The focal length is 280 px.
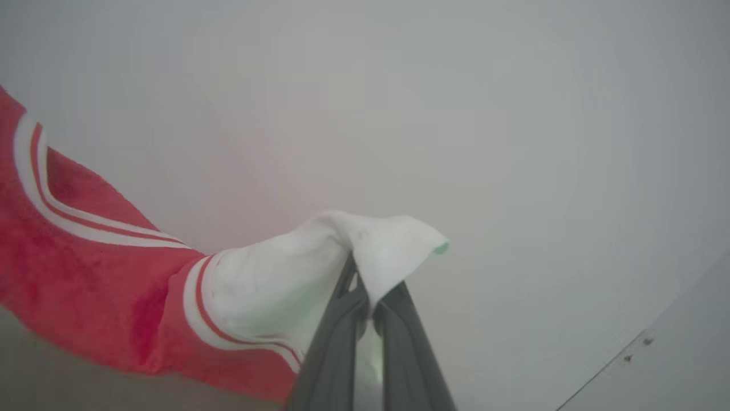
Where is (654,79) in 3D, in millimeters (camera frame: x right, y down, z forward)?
(292, -126, 272)

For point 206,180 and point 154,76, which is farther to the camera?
point 206,180

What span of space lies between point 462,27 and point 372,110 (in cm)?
13.0

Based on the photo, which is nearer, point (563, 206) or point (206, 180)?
point (563, 206)

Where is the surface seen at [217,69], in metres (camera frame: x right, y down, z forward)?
(-0.162, -0.147, 0.306)

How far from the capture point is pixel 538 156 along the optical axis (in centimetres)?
29.0

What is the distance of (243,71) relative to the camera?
0.302 m

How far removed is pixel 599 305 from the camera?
1.093ft

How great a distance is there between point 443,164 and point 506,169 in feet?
0.207

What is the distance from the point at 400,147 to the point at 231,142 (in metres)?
0.198

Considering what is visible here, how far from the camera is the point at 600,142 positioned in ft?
0.953

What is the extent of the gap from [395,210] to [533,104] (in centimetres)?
18.2

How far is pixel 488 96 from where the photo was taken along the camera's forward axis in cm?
29.3

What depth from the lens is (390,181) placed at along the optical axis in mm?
314

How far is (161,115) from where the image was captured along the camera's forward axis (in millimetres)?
340

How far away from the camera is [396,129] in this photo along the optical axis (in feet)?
0.969

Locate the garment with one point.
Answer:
(85,274)
